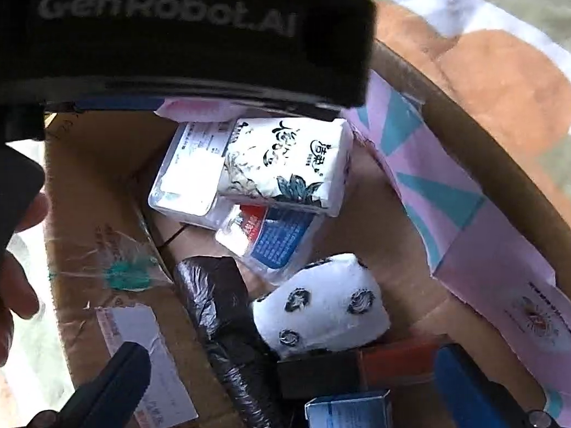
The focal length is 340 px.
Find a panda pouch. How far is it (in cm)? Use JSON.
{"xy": [322, 304], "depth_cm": 14.7}
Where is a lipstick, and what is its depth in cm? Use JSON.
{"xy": [377, 367], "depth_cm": 14.3}
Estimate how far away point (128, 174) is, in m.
0.248
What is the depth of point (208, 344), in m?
0.169
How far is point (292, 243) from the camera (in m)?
0.173
